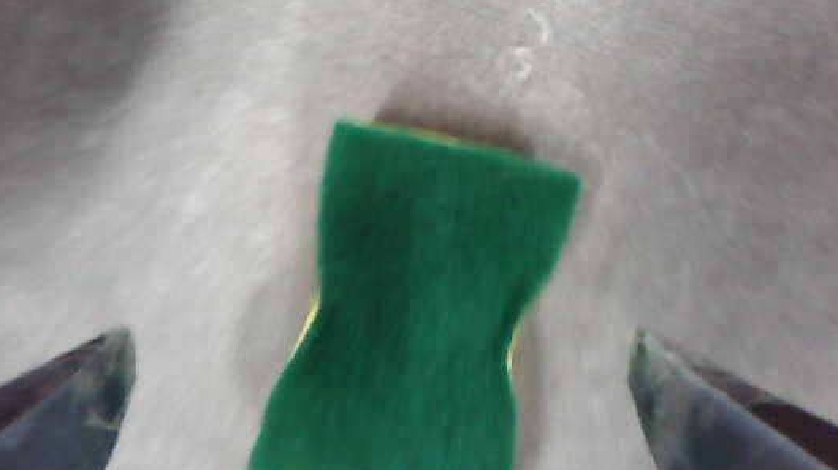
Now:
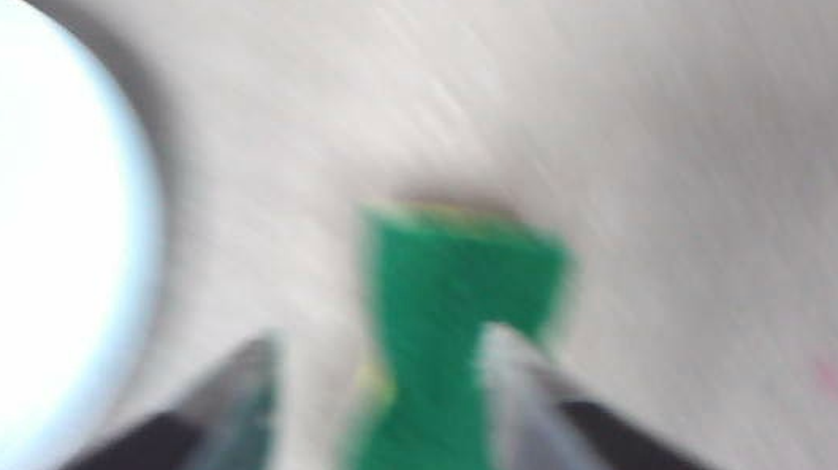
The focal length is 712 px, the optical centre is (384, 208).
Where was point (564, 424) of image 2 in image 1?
on the gripper
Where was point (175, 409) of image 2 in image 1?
on the gripper
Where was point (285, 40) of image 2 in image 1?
out of view
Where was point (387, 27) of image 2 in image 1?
out of view
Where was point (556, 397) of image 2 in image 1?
on the gripper
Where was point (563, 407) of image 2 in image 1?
on the gripper
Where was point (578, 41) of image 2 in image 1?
out of view
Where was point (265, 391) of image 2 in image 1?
on the gripper
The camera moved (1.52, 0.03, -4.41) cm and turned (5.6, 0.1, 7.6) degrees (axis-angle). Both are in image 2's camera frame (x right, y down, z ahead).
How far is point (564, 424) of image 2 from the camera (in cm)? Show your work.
Match in image 1: it moves with the camera, so can't triangulate
Depth ≈ 9.4 cm
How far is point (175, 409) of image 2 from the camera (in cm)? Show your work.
Match in image 1: it moves with the camera, so can't triangulate
Depth ≈ 9.7 cm
